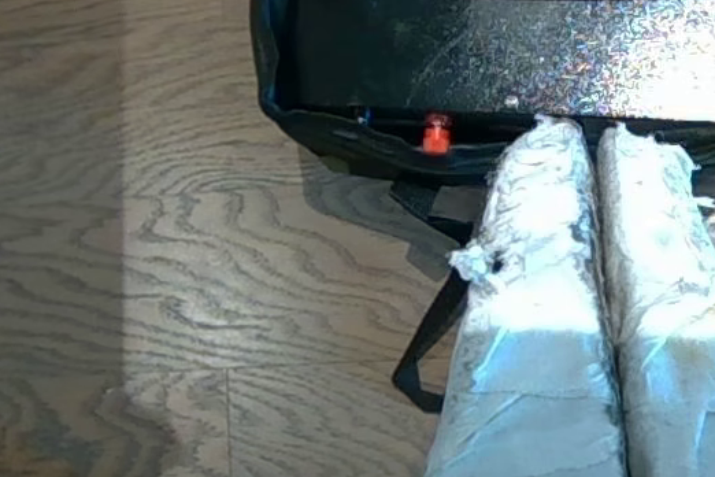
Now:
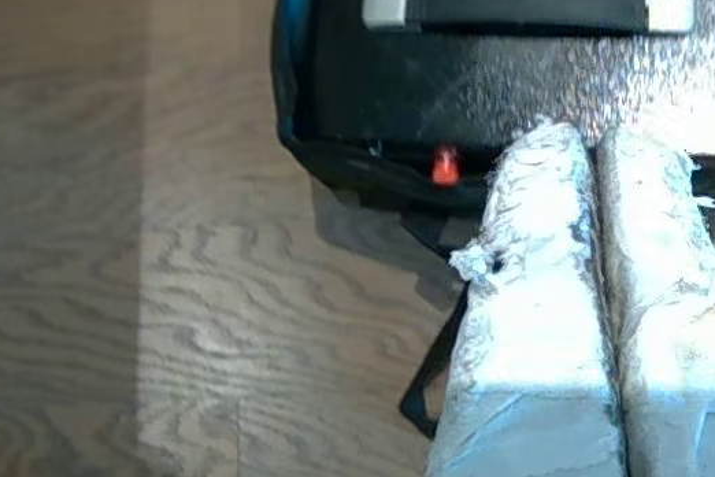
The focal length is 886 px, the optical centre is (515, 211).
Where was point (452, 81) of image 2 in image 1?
[443, 45]
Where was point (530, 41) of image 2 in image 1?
[525, 3]
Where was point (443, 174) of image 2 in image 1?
[434, 143]
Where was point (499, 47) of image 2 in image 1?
[491, 9]
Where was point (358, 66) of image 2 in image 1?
[342, 29]
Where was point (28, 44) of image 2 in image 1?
out of view
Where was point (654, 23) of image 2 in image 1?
out of view
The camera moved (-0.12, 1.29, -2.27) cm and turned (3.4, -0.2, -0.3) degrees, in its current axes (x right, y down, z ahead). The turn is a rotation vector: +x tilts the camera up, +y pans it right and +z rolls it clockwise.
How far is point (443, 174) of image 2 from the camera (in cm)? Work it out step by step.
Same point in image 1: (434, 143)
Lens distortion: small
With the camera's turn undone = (434, 143) rotated by (-3.4, 0.2, 0.3) degrees = (438, 195)
Parallax in y = 195 − 174 = 21 px
Pixels from centre = 195 − 211 = -16 px
Depth = (focal length × move down − pixels from centre × move ahead) / parallax = (886 × 1.29 − (-16) × (-2.27)) / 21 = (1142.94 − 36.32) / 21 = 1106.62 / 21 = 52.7 cm
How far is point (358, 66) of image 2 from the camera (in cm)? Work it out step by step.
Same point in image 1: (342, 29)
Lens distortion: small
With the camera's turn undone = (342, 29) rotated by (-3.4, 0.2, 0.3) degrees = (348, 82)
Parallax in y = 82 − 66 = 16 px
Pixels from centre = 82 − 211 = -129 px
Depth = (focal length × move down − pixels from centre × move ahead) / parallax = (886 × 1.29 − (-129) × (-2.27)) / 16 = (1142.94 − 292.83) / 16 = 850.11 / 16 = 53.1 cm
